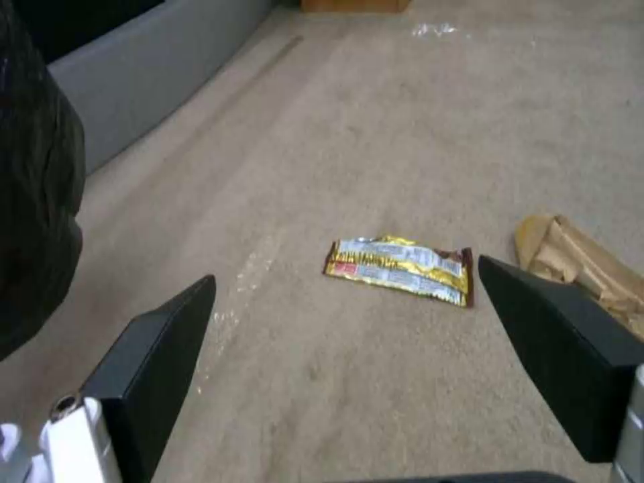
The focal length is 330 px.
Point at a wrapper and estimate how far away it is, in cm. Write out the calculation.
Location: (400, 268)
Edge pixels: (331, 246), (472, 279)
Span in the image = sqrt((472 - 331)**2 + (279 - 246)**2) = 145 px
Actual span ~ 20.1 cm
Depth = focal length * actual span / span in the image = 330 * 20.1 / 145 = 45.7 cm
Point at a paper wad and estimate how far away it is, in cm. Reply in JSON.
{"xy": [583, 261], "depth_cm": 37.6}
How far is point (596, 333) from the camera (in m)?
0.080
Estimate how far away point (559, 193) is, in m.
0.522
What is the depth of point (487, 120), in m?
0.675
